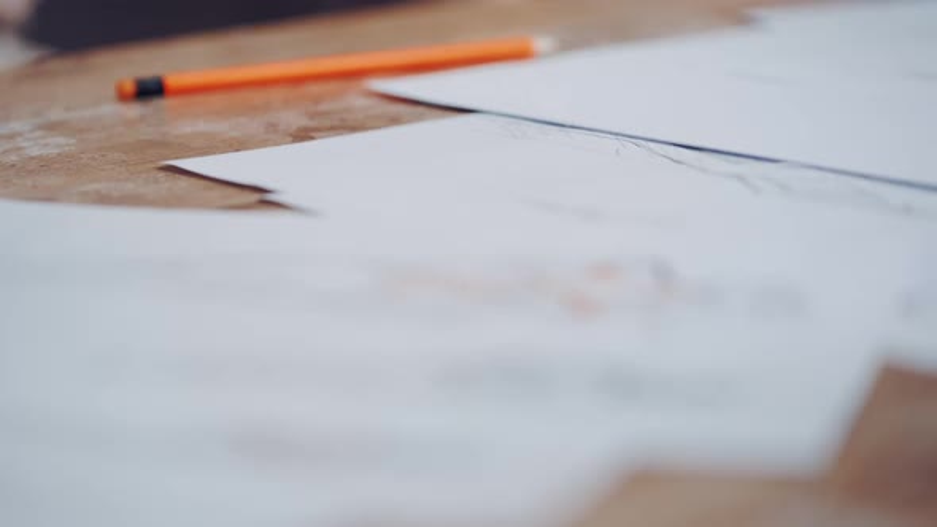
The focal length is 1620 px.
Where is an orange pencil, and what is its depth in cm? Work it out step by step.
Location: (335, 69)
Opposite edges: (116, 91), (548, 46)
Span in pixels = √((548 − 116)² + (91 − 46)²) = 434 px
Real span ≈ 16.3 cm
Distance from the camera = focal length × real span ÷ span in pixels = 1620 × 16.3 ÷ 434 = 60.8 cm
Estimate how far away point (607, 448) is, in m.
0.339
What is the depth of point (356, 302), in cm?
38.0
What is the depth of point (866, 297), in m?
0.379
